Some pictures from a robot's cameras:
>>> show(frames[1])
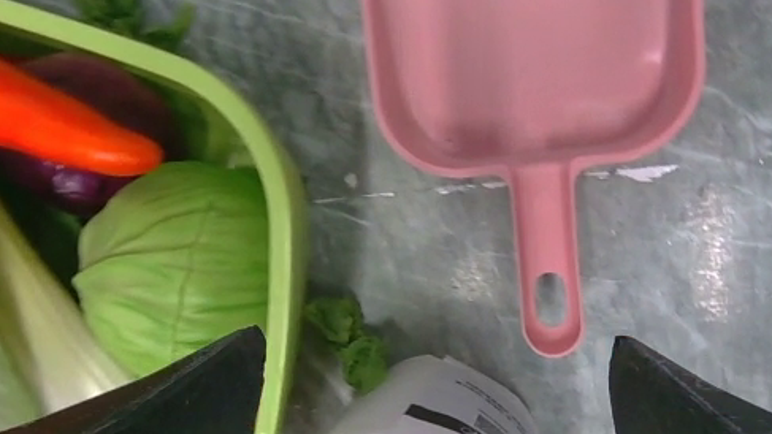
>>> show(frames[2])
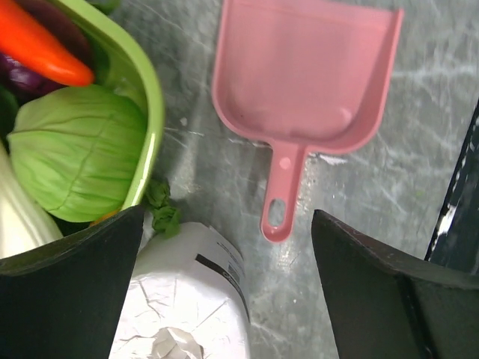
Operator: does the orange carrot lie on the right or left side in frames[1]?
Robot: left
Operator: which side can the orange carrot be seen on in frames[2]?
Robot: left
